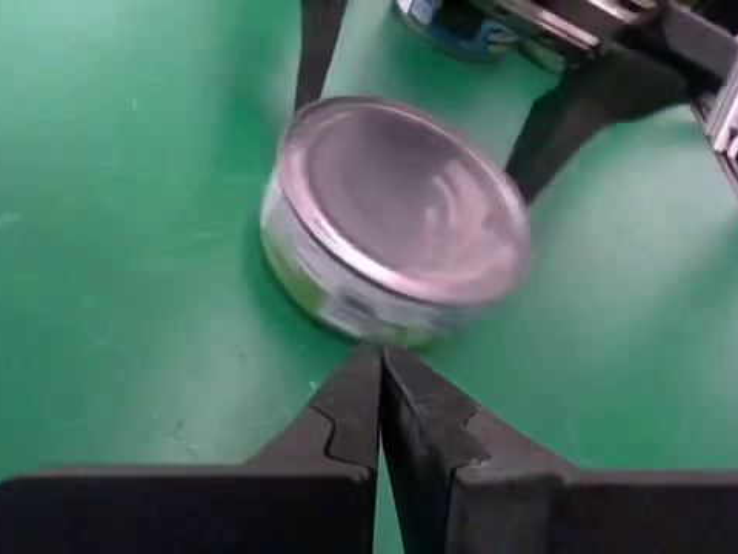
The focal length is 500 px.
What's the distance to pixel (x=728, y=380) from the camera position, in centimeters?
22.4 centimeters.
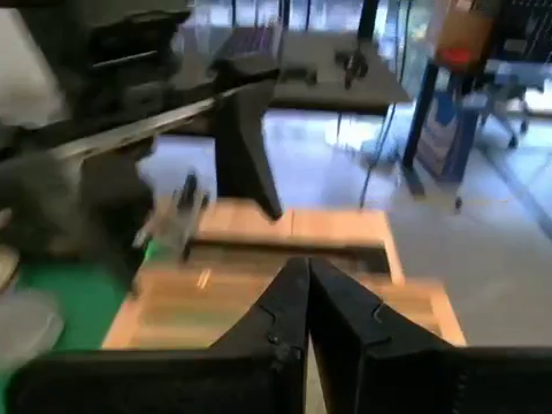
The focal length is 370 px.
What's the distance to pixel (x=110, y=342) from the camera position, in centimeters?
25.1 centimeters.
